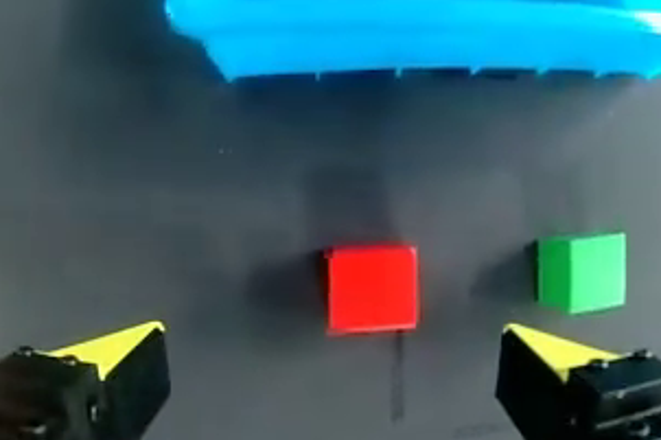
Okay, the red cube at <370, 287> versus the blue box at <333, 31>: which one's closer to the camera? the blue box
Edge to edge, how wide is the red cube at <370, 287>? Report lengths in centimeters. ~3.3 cm
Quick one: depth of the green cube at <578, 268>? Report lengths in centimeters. ~15.7 cm
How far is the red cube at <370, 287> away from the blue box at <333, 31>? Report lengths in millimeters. ~87 mm
